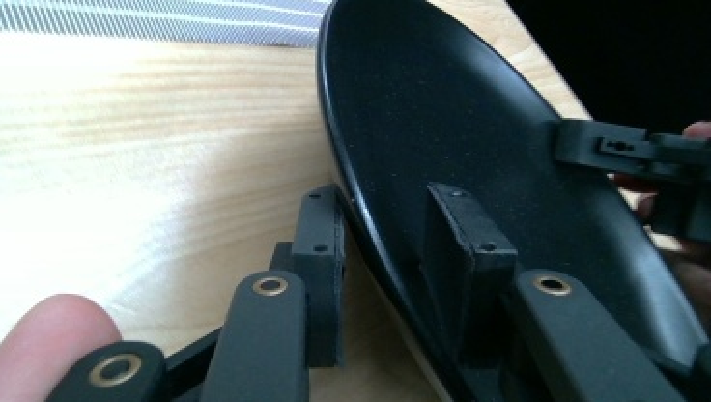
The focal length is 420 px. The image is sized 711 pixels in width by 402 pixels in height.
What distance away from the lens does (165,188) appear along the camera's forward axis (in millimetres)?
138

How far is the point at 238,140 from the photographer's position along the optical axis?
0.541 feet

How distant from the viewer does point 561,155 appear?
0.222 metres

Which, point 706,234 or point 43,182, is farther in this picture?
point 706,234

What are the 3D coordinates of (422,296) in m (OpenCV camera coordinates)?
(0.016, 0.023, 0.100)

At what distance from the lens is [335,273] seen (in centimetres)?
7.8

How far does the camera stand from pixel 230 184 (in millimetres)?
153

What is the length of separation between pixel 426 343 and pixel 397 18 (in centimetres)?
15.7

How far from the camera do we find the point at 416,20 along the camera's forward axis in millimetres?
202

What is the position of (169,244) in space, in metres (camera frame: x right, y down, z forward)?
(-0.058, 0.014, 0.130)

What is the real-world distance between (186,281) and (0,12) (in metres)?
0.107

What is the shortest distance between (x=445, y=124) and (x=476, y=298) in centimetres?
13.6

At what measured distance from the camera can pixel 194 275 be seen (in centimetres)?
13.0

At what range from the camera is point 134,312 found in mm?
116

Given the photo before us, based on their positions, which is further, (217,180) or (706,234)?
(706,234)

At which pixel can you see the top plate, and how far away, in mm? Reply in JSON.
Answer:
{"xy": [460, 111], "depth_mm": 210}

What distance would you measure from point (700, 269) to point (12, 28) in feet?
1.022
